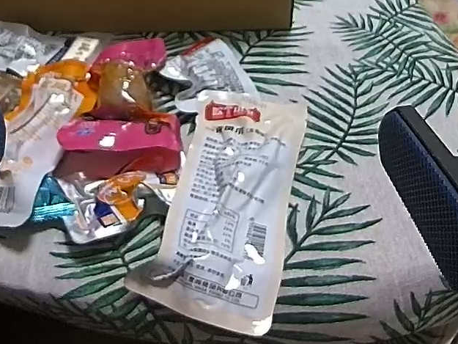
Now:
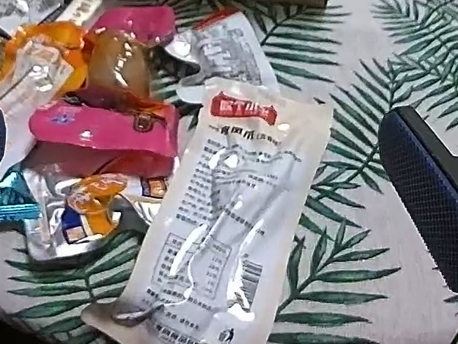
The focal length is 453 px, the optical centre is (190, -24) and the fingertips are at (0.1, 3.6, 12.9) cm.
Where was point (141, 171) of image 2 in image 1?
[155, 168]
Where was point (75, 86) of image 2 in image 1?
[89, 109]
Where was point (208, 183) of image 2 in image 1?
[212, 170]
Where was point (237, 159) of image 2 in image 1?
[232, 149]
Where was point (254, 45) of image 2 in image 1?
[234, 63]
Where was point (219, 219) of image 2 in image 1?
[225, 192]
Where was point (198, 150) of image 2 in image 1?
[200, 146]
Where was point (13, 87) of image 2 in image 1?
[36, 113]
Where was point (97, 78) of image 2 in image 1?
[108, 99]
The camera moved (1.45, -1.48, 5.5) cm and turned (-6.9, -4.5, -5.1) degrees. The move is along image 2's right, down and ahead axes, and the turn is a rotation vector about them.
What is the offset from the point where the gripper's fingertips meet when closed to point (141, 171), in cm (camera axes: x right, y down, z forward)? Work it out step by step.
Match in image 1: (155, 168)
Lens distortion: noticeable, but triangulation still works here
Without the rotation = (155, 168) rotated by (6.9, 4.5, 5.1) degrees = (178, 104)
Disparity in y = 104 - 171 = -67 px
Pixels from centre = 104 - (-24) = 128 px
Depth = (focal length × move down - pixels from centre × move ahead) / disparity = (453 × (-1.48) - 128 × 5.5) / (-67) = (-670.44 - 704) / (-67) = -1374.44 / (-67) = 20.5 cm
Right of the camera ≈ -2.4 cm
Down from the camera ≈ 9.4 cm
From the fingertips = (right, down, depth) - fingertips = (-2.4, 9.4, 20.5) - (0.1, 3.6, 12.9) = (-2.5, 5.8, 7.6) cm
Between the fingers? no
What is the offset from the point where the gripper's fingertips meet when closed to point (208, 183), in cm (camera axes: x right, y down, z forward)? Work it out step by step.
Match in image 1: (212, 170)
Lens distortion: noticeable, but triangulation still works here
Without the rotation = (212, 170) rotated by (6.9, 4.5, 5.1) degrees = (232, 112)
Disparity in y = 112 - 183 = -71 px
Pixels from centre = 112 - (-24) = 136 px
Depth = (focal length × move down - pixels from centre × move ahead) / disparity = (453 × (-1.48) - 136 × 5.5) / (-71) = (-670.44 - 748) / (-71) = -1418.44 / (-71) = 20.0 cm
Right of the camera ≈ 0.8 cm
Down from the camera ≈ 9.9 cm
From the fingertips = (right, down, depth) - fingertips = (0.8, 9.9, 20.0) - (0.1, 3.6, 12.9) = (0.7, 6.3, 7.1) cm
Between the fingers? no
